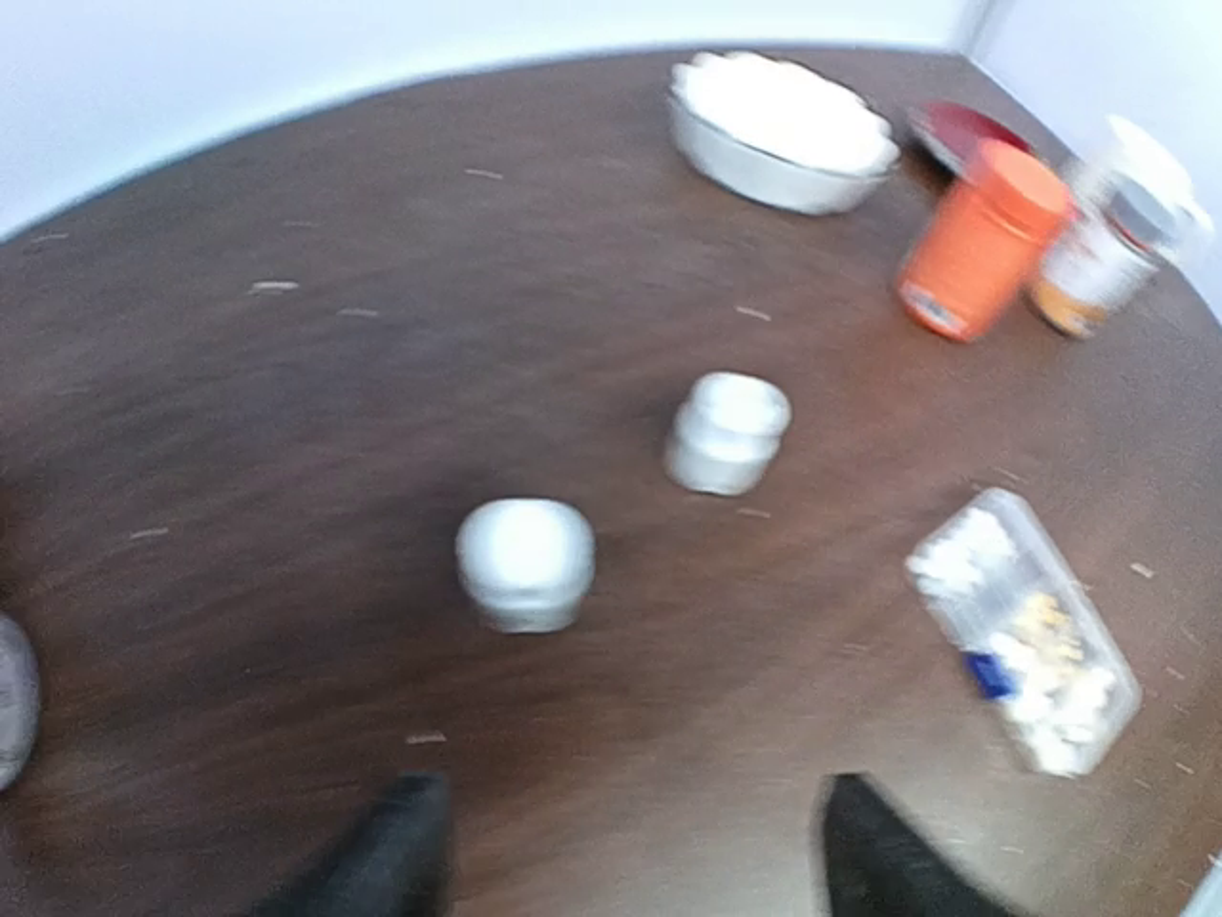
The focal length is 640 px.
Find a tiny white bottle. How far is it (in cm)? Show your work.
Position in the image: (732, 421)
Edge pixels: (679, 410), (773, 457)
Span in the image = √((773 − 679)² + (457 − 410)²) = 105 px
Real span ≈ 4.2 cm
Depth = focal length × real span / span in the image = 640 × 4.2 / 105 = 25.6 cm
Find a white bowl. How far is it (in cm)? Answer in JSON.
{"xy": [753, 172], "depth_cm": 34.4}
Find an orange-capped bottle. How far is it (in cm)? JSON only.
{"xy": [1007, 209], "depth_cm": 25.9}
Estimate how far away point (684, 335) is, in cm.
31.2
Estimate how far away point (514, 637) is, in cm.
23.5
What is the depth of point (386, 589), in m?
0.237
